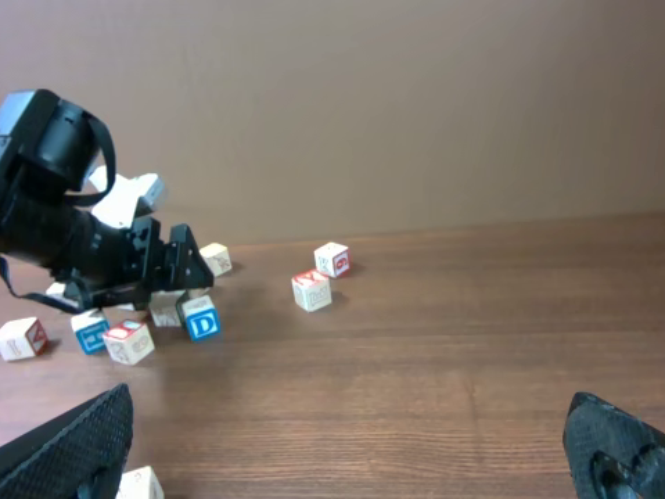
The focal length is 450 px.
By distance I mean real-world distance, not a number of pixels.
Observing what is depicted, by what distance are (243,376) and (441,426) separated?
174mm

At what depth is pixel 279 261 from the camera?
1.926ft

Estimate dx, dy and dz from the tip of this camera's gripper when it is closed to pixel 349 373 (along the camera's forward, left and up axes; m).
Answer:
(0.283, -0.012, -0.070)

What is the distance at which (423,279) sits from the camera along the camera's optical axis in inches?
19.67

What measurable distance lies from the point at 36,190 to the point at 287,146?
1.019 feet

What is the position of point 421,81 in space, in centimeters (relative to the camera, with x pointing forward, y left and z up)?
(54.0, -10.9, 20.4)

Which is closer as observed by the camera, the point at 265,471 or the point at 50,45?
the point at 265,471

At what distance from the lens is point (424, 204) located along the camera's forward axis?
609mm

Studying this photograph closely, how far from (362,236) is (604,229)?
31.2cm

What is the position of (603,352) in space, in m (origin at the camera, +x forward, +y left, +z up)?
(0.358, -0.222, -0.085)

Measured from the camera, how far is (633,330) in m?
0.377

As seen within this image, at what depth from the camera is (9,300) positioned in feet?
1.935

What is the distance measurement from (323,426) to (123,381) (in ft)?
0.645

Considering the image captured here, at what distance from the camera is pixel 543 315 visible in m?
0.414

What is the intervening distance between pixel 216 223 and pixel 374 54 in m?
0.312

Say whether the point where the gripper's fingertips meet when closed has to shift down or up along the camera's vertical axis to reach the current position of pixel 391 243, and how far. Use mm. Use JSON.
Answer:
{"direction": "up", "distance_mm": 43}

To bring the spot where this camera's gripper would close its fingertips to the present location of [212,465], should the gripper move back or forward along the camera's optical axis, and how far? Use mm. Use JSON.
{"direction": "forward", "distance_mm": 218}

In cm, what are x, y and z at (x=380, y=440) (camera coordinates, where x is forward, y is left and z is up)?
(31.2, -3.4, -13.3)

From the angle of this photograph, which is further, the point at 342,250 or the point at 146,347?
the point at 342,250

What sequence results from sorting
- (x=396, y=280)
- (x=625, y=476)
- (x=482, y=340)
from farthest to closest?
1. (x=396, y=280)
2. (x=482, y=340)
3. (x=625, y=476)

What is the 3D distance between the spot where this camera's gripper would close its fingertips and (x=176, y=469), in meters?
0.272

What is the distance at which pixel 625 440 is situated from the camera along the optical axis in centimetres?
7.3

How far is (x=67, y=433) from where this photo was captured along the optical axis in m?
0.075

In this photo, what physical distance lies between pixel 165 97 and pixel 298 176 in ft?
0.636

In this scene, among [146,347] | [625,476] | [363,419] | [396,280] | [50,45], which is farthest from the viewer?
[50,45]

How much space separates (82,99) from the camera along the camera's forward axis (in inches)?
23.01

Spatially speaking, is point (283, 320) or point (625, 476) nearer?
point (625, 476)
